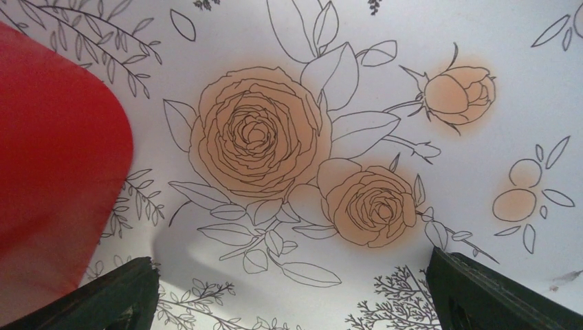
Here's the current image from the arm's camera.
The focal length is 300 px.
**Guess how far pixel (278, 215) is from the lens. (Unit: meters) Reply in plain English.**
Around 0.093 metres.

**Guess how far pixel (348, 63) is from the lens. (Unit: meters) Reply in plain English.**
Around 0.080 metres.

**Guess how far pixel (23, 14) is from the lens. (Unit: meters) Reply in plain English.**
Around 0.079 metres.

**Guess how far pixel (345, 64) is from the lens. (Unit: meters) Reply in plain English.**
Around 0.080 metres.

**Guess how far pixel (427, 82) is from the lens. (Unit: meters) Reply in plain English.**
Around 0.080 metres.

**Guess how far pixel (552, 183) is from the lens. (Unit: meters) Reply in plain English.**
Around 0.087 metres.

